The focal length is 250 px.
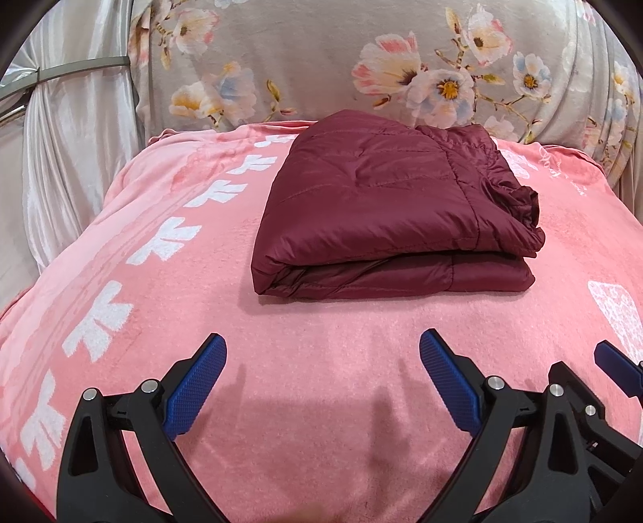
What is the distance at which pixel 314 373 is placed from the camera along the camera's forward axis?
146 millimetres

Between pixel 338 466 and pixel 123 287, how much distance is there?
273 millimetres

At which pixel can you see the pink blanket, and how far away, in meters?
[321, 341], 0.166 meters

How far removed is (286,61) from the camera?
0.476 meters

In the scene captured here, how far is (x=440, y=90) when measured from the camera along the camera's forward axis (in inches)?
19.13

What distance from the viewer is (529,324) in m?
0.151

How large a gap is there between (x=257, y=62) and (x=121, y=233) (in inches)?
20.90

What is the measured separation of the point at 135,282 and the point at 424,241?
0.946 ft

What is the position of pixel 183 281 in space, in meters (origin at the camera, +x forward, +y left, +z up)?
(0.219, 0.138, -0.021)

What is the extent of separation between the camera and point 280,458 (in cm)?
9.9

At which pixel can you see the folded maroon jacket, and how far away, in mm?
(386, 201), 180 mm

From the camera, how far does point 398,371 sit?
143mm

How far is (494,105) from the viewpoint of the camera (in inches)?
18.97

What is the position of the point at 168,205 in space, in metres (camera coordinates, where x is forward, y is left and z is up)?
(0.388, 0.283, 0.101)

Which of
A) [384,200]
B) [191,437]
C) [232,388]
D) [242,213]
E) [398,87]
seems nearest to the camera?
[191,437]

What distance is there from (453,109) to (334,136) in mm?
520

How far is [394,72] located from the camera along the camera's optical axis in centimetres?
46.2

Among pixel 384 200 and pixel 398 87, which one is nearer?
pixel 384 200
